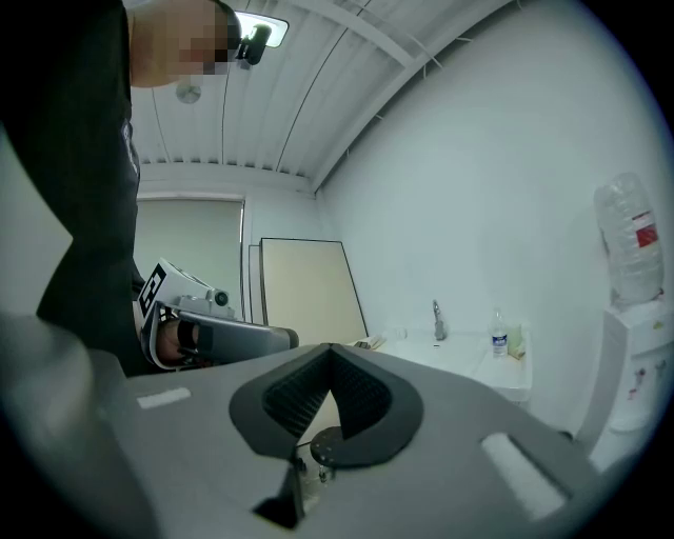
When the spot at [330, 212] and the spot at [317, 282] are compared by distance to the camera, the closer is the spot at [317, 282].
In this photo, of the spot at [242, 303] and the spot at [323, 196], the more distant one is the spot at [323, 196].
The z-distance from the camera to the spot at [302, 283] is 1.49 meters.
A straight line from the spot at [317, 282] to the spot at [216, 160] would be 2.11 meters long.
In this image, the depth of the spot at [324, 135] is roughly 1.59 meters.
